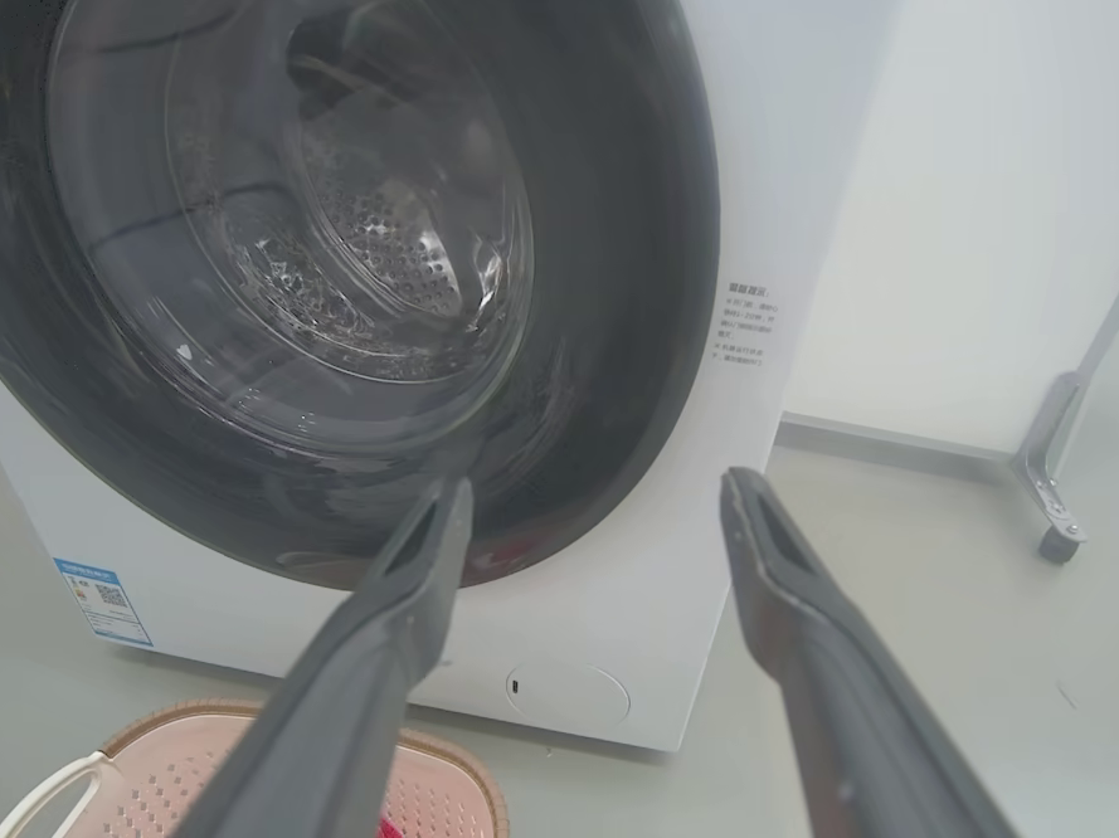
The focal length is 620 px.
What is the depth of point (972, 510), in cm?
88.5
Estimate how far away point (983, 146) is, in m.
0.735
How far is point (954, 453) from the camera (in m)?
0.962
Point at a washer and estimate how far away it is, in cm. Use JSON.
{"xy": [365, 198], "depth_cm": 37.7}
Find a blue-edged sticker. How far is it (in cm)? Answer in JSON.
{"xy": [97, 588], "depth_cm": 53.1}
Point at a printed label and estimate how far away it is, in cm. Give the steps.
Location: (745, 324)
Edges: (735, 364), (755, 286)
Size in pixels = √((755 − 735)² + (364 − 286)²) = 81 px
True size ≈ 4.2 cm
Depth = focal length × true size ÷ size in pixels = 620 × 4.2 ÷ 81 = 32.1 cm
